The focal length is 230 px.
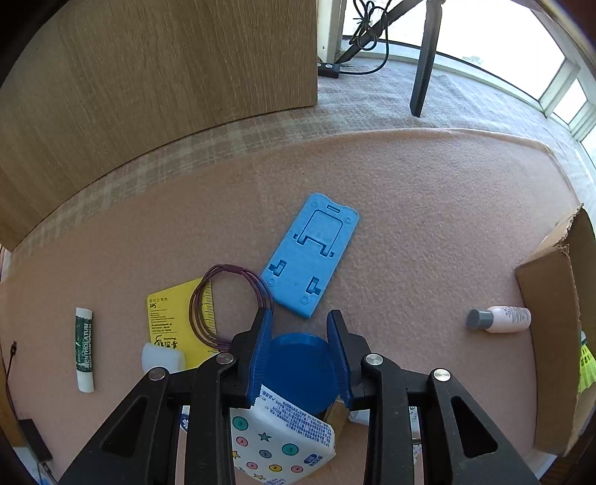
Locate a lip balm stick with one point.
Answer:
(83,349)

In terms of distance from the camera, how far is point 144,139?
163 mm

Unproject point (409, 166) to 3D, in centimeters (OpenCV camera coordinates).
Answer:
(9.4, -7.5, 16.9)

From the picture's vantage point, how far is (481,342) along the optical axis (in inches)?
4.85

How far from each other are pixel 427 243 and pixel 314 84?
0.173 metres

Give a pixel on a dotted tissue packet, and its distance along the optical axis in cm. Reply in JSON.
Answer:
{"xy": [277, 438], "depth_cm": 7.6}

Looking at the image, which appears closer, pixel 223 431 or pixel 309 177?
pixel 223 431

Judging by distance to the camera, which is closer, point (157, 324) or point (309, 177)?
point (157, 324)

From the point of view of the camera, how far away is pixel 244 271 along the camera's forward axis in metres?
0.133

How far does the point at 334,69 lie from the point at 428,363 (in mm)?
314

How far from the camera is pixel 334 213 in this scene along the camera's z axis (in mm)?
148

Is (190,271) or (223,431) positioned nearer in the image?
(223,431)

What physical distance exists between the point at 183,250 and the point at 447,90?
1.353 feet

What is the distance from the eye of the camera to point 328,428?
8.8cm

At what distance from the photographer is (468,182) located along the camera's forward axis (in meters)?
0.168

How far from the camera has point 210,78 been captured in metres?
0.140

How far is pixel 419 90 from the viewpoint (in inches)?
6.93

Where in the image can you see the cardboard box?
[551, 336]

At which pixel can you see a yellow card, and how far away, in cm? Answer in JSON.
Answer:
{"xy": [169, 317], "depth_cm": 12.9}

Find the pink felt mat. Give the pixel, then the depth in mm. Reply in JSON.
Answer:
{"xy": [428, 209], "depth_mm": 156}

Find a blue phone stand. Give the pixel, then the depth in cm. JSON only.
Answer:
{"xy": [311, 254], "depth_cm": 13.8}

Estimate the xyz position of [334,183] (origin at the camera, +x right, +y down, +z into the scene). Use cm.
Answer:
(2.6, -5.2, 16.2)

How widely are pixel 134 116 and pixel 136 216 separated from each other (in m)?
0.095
